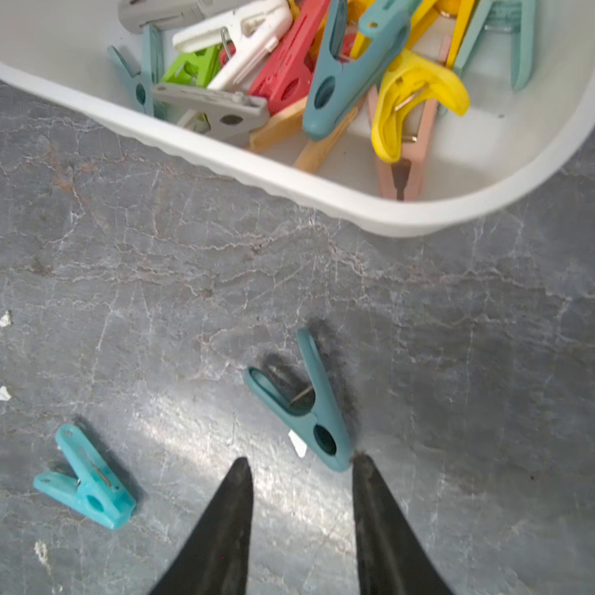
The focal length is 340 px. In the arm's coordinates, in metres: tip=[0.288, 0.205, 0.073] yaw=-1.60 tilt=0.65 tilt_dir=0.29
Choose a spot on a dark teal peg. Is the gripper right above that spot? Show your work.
Dark teal peg: pixel (330, 415)
Going straight down, the gripper lands at: (323, 435)
Offset right in the picture ≈ 0.004 m
Offset up in the picture ≈ 0.008 m
Picture right, in the arm's axes = (cos(yaw), sin(yaw)) = (cos(-1.60), sin(-1.60)) = (-0.029, -1.000)
Picture up, in the arm's axes = (-sin(yaw), cos(yaw)) = (1.000, -0.029)
Move = offset right × picture right + offset up × picture up = 0.004 × (-0.029, -1.000) + 0.008 × (1.000, -0.029) = (0.008, -0.004) m
Target = tip + move = (0.288, 0.205) + (0.008, -0.004) = (0.296, 0.201) m
Length of the move = √(0.008² + (-0.004)²) = 0.009 m
Lined up (within 0.02 m)? 0.009 < 0.02, so yes
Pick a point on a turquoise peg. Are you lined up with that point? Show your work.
Turquoise peg: pixel (88, 482)
Going straight down, the gripper lands at: (323, 435)
Offset right in the picture ≈ -0.118 m
Offset up in the picture ≈ -0.028 m
Picture right, in the arm's axes = (cos(yaw), sin(yaw)) = (cos(-1.60), sin(-1.60)) = (-0.029, -1.000)
Picture up, in the arm's axes = (-sin(yaw), cos(yaw)) = (1.000, -0.029)
Move = offset right × picture right + offset up × picture up = -0.118 × (-0.029, -1.000) + (-0.028) × (1.000, -0.029) = (-0.025, 0.119) m
Target = tip + move = (0.288, 0.205) + (-0.025, 0.119) = (0.263, 0.324) m
Length of the move = √((-0.025)² + 0.119²) = 0.122 m
Lined up (within 0.02 m)? 0.122 ≥ 0.02, so no
